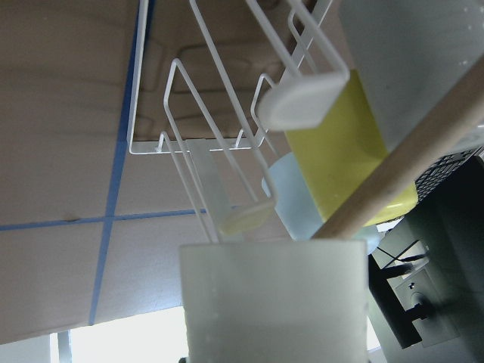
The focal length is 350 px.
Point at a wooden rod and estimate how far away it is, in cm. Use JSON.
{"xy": [459, 111], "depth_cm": 10.7}
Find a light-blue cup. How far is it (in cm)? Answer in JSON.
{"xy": [296, 209], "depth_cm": 26.2}
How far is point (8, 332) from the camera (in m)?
0.586
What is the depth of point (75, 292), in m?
0.542
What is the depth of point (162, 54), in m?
0.253
